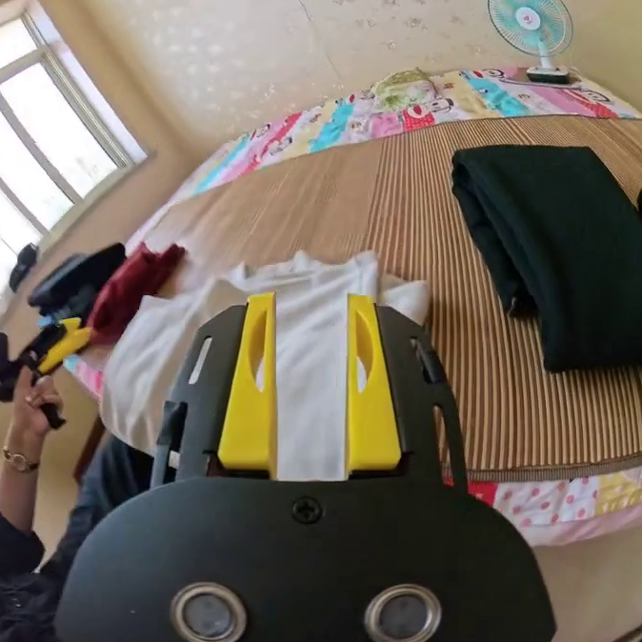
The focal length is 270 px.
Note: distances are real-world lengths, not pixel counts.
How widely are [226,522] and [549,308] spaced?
0.276m

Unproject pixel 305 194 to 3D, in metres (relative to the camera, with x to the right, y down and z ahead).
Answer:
(-0.038, -0.317, 0.628)

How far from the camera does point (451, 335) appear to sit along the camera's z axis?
29.3 cm

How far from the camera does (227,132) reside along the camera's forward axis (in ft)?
4.902

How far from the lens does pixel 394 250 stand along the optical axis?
0.405 metres

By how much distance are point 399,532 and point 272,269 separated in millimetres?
454

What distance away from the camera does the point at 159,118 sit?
4.622 feet

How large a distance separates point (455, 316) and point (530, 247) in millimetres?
120

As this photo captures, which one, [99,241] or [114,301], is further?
[99,241]

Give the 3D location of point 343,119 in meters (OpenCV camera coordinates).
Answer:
(0.104, -0.855, 0.946)

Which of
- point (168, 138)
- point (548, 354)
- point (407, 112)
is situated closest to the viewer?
point (548, 354)

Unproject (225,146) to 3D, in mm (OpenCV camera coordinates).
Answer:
(-651, -1187, 1518)

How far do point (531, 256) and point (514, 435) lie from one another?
17.5 cm

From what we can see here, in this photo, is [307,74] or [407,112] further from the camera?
[307,74]

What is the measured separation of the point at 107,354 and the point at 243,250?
1.504ft

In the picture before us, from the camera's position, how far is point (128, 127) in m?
1.241

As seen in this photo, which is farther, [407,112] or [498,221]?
[407,112]

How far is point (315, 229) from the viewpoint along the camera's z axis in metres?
0.519

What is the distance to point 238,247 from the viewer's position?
59.5cm

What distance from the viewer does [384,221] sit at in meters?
0.456

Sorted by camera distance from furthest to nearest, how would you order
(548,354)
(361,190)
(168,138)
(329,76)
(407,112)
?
(168,138)
(329,76)
(407,112)
(361,190)
(548,354)

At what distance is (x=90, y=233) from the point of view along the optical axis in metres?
1.239

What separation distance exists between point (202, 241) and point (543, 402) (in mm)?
816
